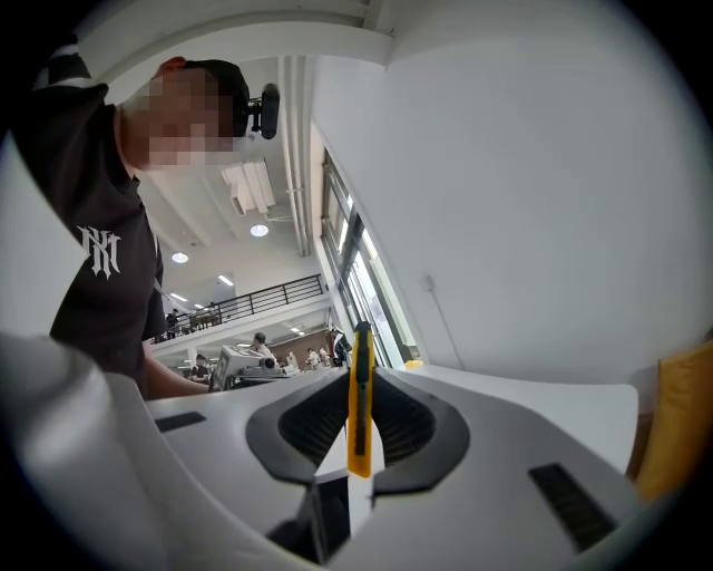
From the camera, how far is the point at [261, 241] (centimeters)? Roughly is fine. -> 573
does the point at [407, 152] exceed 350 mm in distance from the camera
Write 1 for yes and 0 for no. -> 1
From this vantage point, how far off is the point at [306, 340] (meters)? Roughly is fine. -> 7.47
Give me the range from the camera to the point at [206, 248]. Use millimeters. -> 5078
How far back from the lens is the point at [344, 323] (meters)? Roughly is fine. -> 4.54
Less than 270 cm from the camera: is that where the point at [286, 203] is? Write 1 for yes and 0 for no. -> 0
